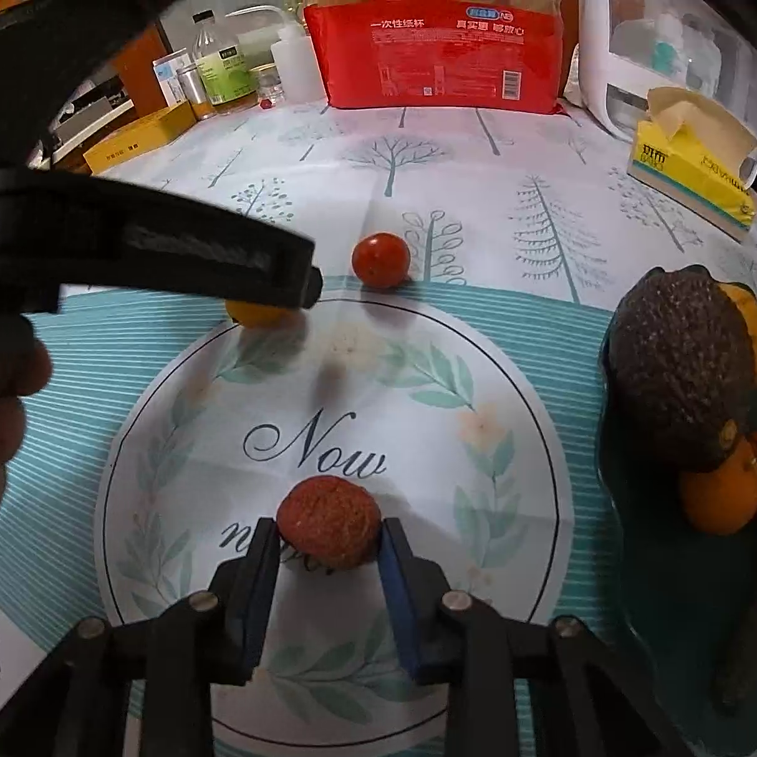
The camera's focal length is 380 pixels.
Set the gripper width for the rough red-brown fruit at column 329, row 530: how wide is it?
3.1 centimeters or so.
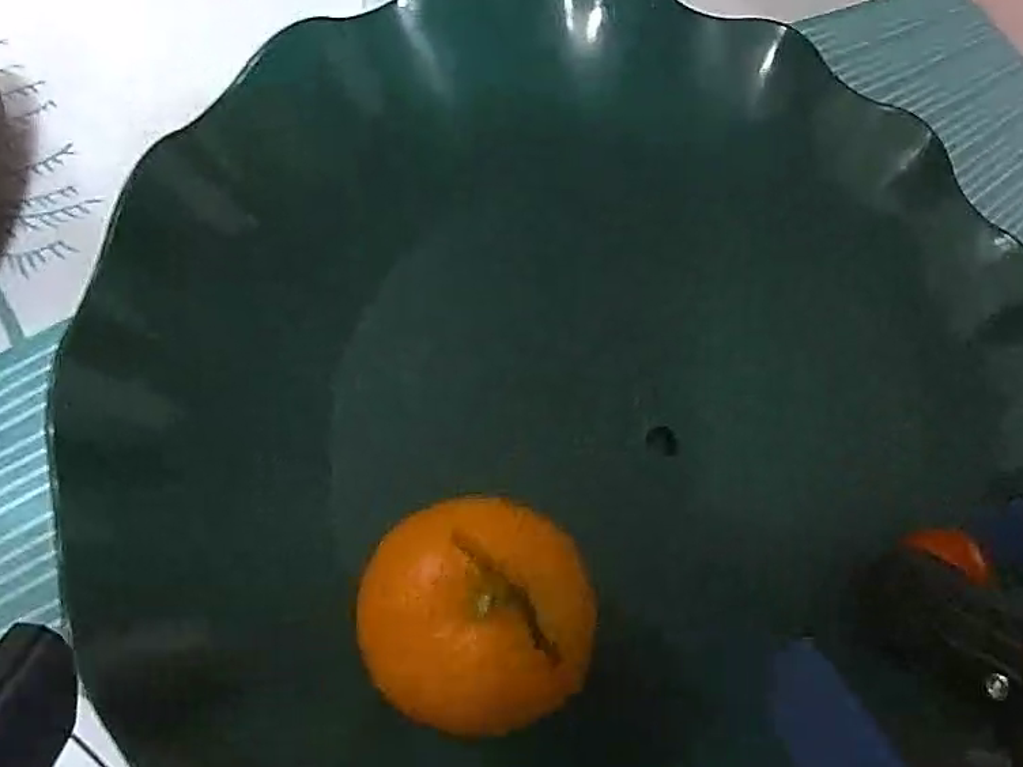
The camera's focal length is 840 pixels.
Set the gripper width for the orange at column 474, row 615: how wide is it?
3.8 centimeters or so.
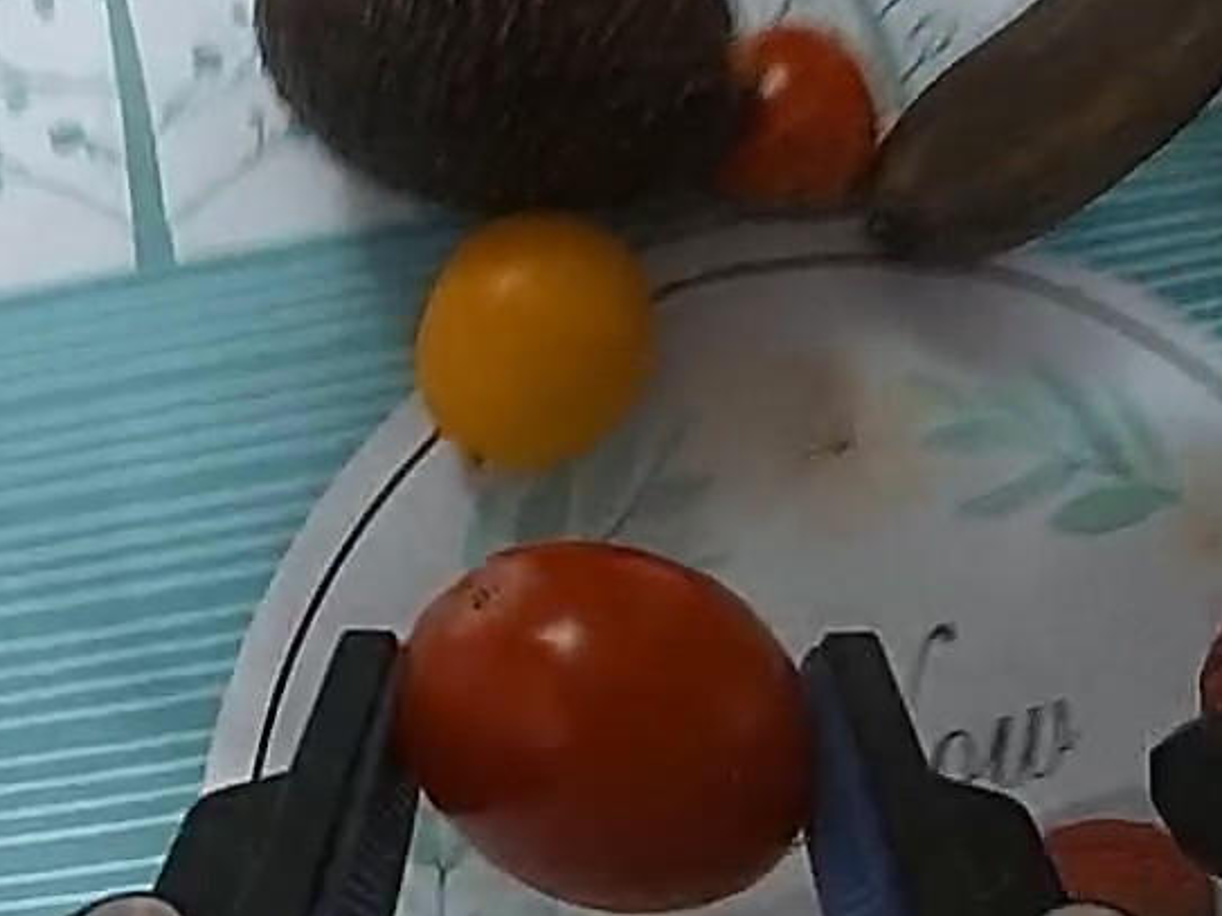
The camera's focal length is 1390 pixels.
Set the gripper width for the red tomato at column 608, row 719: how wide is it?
3.4 centimeters or so.
